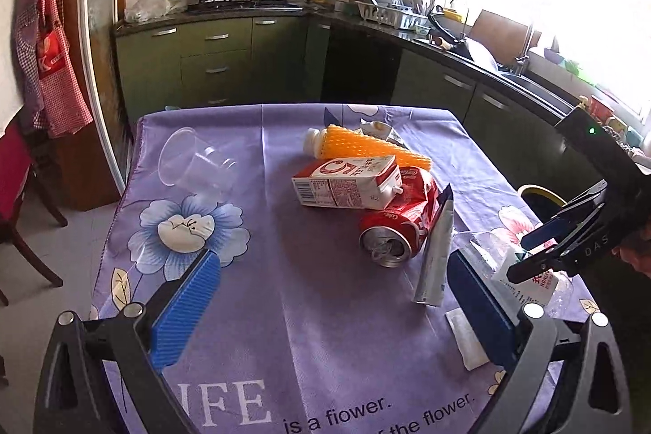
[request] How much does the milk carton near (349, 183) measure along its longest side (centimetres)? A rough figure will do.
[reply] approximately 12 cm
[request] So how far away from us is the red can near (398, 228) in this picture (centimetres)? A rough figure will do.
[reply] approximately 24 cm
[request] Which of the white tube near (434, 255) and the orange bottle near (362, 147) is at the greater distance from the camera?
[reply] the orange bottle
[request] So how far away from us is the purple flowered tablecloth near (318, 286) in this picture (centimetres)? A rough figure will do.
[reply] approximately 25 cm
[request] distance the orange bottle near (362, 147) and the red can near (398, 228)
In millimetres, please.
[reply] approximately 128 mm
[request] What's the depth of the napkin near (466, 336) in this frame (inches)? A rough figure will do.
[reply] approximately 8 in
